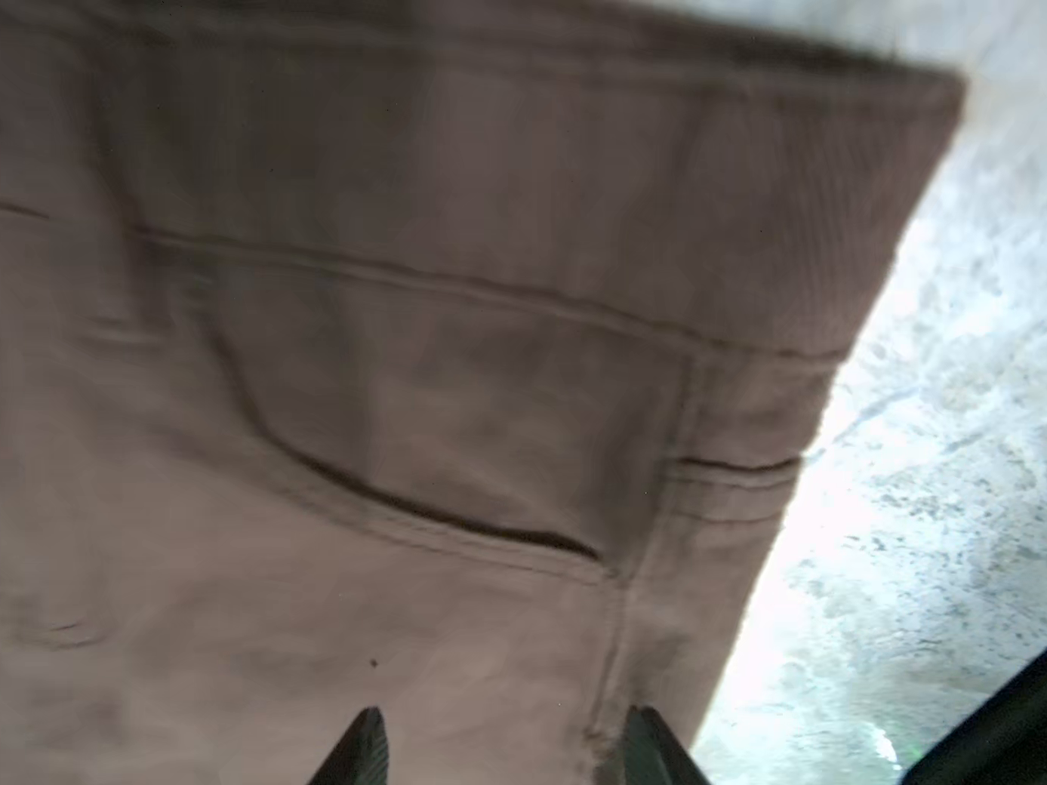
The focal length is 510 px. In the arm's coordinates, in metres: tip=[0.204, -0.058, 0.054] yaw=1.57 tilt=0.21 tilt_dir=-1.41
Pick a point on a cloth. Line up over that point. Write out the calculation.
Cloth: at (305, 344)
Where the gripper would land: (532, 573)
Error right in the image: about -0.051 m
Error up in the image: about 0.054 m
Image right, in the arm's axes = (cos(yaw), sin(yaw)) = (cos(1.57), sin(1.57)) = (0.001, 1.000)
Image up, in the arm's axes = (-sin(yaw), cos(yaw)) = (-1.000, 0.001)
Move = error right * image right + error up * image up = -0.051 * (0.001, 1.000) + 0.054 * (-1.000, 0.001) = (-0.054, -0.051) m
New position = tip + move = (0.204, -0.058) + (-0.054, -0.051) = (0.150, -0.109) m
Distance to move = sqrt((-0.054)^2 + (-0.051)^2) = 0.074 m
Already lined up (within 0.02 m)? 0.074 >= 0.02, so no
